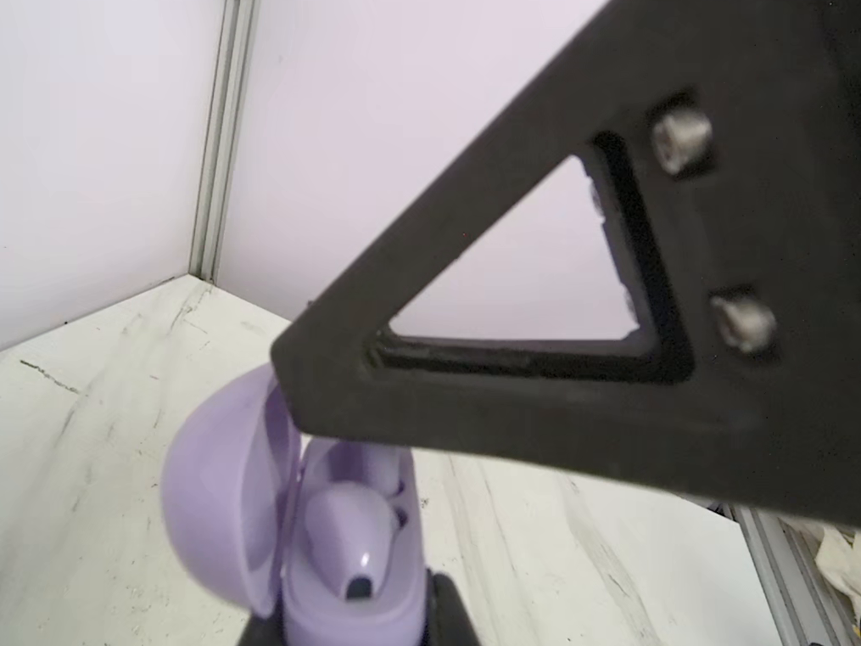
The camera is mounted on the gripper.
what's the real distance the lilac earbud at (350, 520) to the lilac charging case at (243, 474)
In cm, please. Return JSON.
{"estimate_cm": 1.6}
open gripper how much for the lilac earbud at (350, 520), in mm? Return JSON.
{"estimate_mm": 12}
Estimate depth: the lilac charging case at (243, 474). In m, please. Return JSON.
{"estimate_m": 0.078}
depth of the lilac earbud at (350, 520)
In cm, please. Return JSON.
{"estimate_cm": 7.8}
